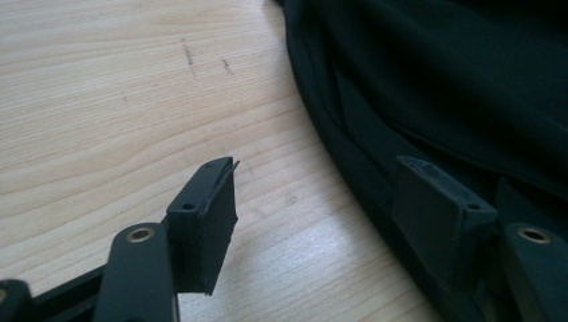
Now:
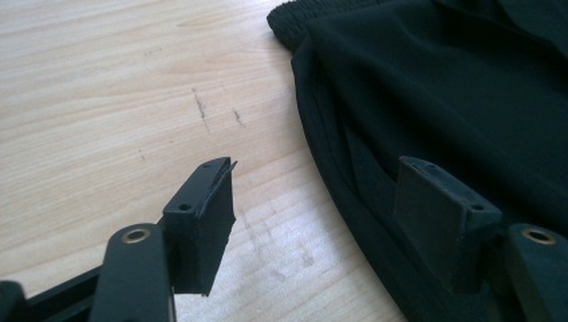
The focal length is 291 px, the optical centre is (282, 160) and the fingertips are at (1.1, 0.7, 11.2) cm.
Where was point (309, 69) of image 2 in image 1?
[300, 11]
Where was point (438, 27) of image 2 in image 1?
out of view
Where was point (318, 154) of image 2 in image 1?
[310, 103]
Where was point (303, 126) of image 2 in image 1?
[295, 77]
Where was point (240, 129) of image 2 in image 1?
[228, 76]
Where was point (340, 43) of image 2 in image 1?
out of view
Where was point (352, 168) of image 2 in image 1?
[343, 110]
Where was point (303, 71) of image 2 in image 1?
[294, 15]
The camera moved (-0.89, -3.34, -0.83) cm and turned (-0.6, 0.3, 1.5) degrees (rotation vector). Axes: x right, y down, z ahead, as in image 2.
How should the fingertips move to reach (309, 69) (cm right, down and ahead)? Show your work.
In image 1: (300, 11)
Lens distortion: small
With the camera's turn undone = (300, 11) rotated by (0.6, -0.3, -1.5) degrees = (295, 7)
Disparity in y = 7 - 69 = -62 px
Pixels from centre = 7 - 160 = -153 px
Depth = (focal length * move down - pixels from centre * move ahead) / disparity = (291 * (-3.34) - (-153) * (-0.83)) / (-62) = (-971.94 - 126.99) / (-62) = -1098.93 / (-62) = 17.7 cm
Right of the camera = (x - centre x) * depth / focal length = (309 - 282) * 17.7 / 291 = 1.6 cm
Down from the camera = (y - centre y) * depth / focal length = (69 - 160) * 17.7 / 291 = -5.5 cm
Offset = (right, down, depth) - fingertips = (1.6, -5.5, 17.7) - (1.1, 0.7, 11.2) = (0.5, -6.2, 6.5) cm
Between the fingers? no
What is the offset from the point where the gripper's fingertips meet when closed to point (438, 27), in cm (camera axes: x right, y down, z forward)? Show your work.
In image 1: out of view, so can't triangulate
Depth ~ 19.7 cm
Right of the camera ~ 10.7 cm
Down from the camera ~ -9.1 cm
Offset = (right, down, depth) - fingertips = (10.7, -9.1, 19.7) - (1.1, 0.7, 11.2) = (9.6, -9.8, 8.5) cm
Between the fingers? no
